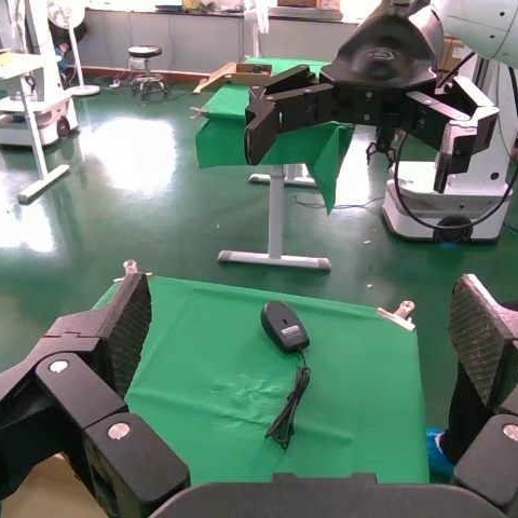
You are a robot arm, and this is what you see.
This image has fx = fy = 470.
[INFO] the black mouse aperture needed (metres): 0.06
